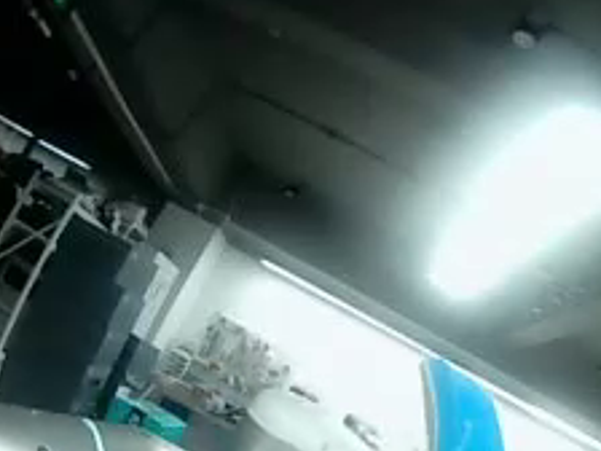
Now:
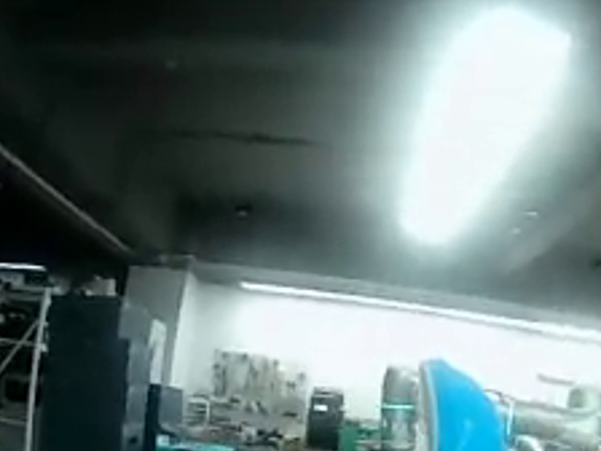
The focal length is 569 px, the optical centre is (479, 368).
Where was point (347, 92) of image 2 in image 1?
[423, 123]
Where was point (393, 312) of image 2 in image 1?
[393, 342]
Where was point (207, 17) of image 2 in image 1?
[319, 2]
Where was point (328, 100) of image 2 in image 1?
[403, 124]
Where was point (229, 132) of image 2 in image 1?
[301, 117]
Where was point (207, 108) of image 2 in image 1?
[289, 86]
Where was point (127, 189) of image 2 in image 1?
[190, 129]
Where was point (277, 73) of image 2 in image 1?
[364, 80]
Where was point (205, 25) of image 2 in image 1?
[314, 8]
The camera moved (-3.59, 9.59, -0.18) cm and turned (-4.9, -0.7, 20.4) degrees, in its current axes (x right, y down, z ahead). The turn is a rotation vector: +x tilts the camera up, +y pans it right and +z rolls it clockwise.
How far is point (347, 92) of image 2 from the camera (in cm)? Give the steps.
Same point in image 1: (423, 123)
Lens distortion: too large to triangulate
Depth ≈ 237.3 cm
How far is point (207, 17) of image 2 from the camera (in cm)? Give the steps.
Same point in image 1: (319, 2)
Lens distortion: too large to triangulate
Depth ≈ 183.5 cm
